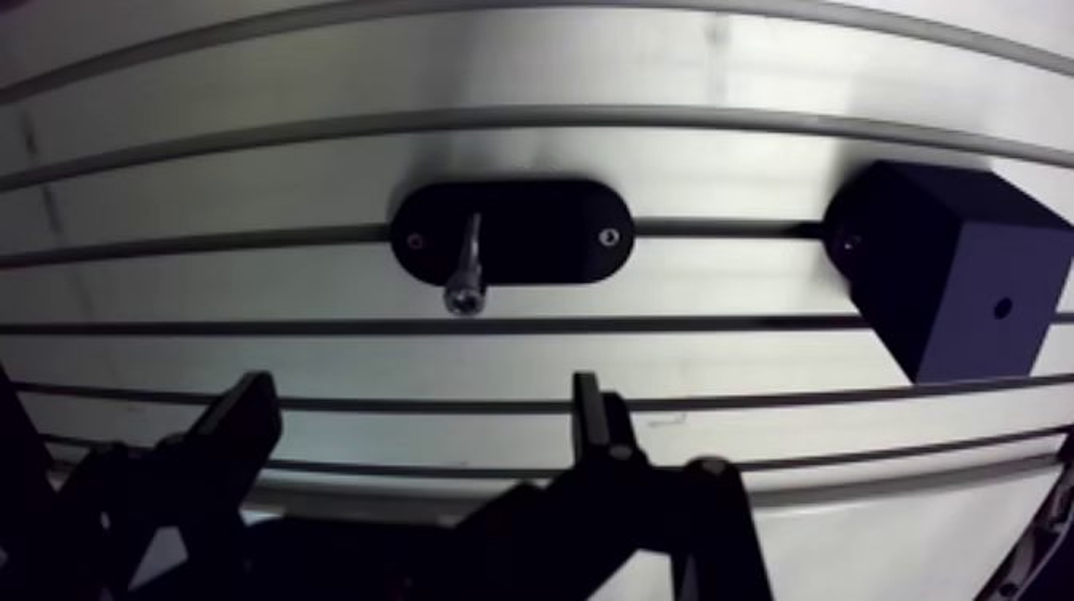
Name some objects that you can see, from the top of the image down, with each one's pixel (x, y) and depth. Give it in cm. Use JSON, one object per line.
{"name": "black oval plate", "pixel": [564, 230], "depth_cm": 24.9}
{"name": "dark blue box", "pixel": [961, 274], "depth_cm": 19.0}
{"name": "metal peg", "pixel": [464, 293], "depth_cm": 22.0}

